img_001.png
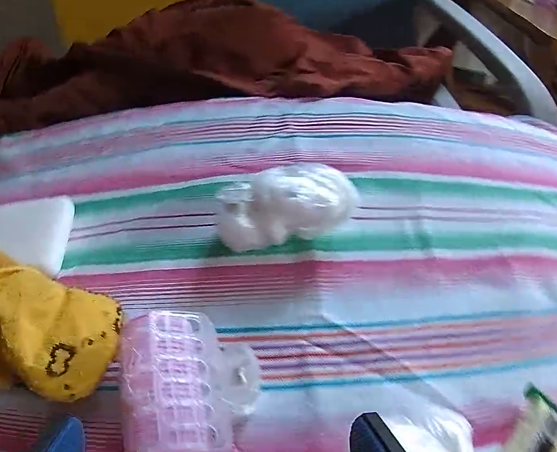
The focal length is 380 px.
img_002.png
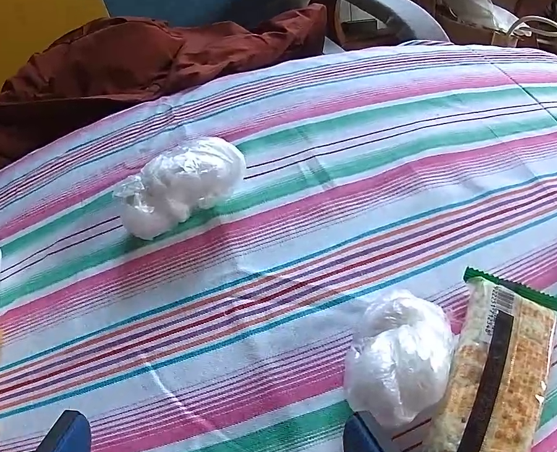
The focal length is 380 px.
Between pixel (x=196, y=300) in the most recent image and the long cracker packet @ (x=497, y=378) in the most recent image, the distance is 15 centimeters.
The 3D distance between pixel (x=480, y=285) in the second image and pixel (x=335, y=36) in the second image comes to 115 centimeters.
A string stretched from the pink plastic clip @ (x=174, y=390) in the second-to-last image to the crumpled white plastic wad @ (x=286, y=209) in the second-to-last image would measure 11 centimeters.
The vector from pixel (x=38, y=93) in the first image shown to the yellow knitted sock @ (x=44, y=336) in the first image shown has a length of 43 centimeters.
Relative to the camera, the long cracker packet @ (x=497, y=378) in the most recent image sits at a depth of 14 centimeters.
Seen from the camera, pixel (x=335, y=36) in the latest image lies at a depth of 112 centimeters.
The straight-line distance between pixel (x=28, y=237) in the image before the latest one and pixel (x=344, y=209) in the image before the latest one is 19 centimeters.
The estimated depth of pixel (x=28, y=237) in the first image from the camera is 20 centimeters.
